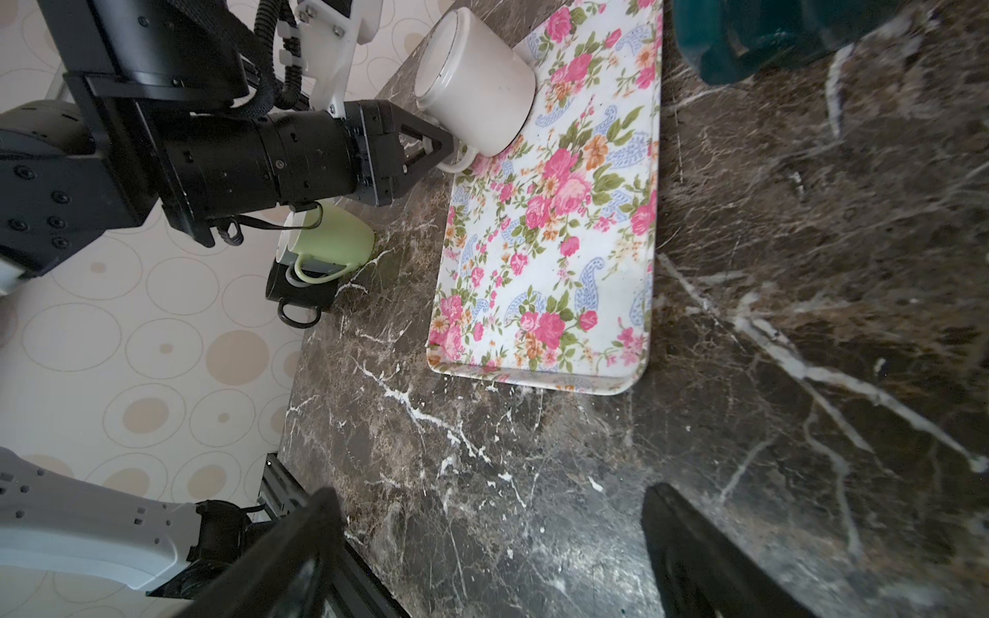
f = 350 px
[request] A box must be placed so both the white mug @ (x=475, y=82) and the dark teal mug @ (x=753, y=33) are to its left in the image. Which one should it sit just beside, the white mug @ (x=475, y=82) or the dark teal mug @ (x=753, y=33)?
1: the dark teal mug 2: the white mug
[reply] 1
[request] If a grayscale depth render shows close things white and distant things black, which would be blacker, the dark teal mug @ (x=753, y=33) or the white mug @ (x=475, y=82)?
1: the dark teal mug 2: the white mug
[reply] 2
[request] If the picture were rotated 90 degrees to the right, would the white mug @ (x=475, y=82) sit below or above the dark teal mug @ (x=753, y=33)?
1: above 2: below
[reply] 1
